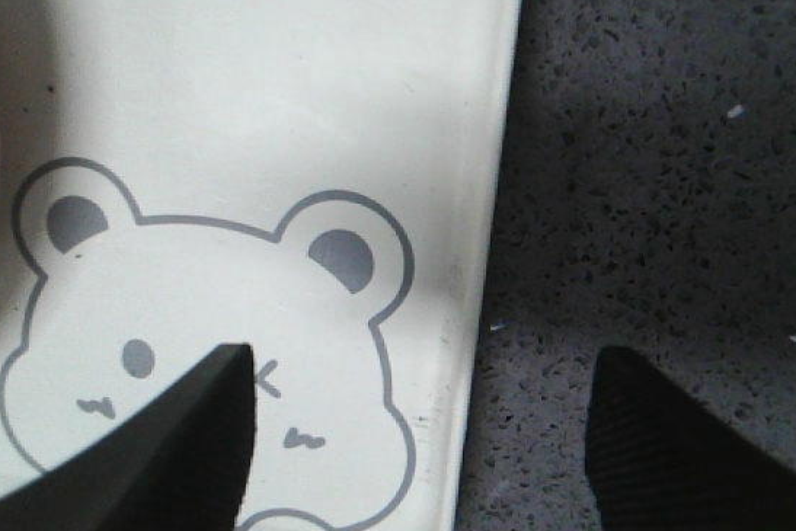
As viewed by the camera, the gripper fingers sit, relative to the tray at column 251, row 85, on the right.
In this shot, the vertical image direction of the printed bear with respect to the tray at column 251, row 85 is down.
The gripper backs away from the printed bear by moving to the right.
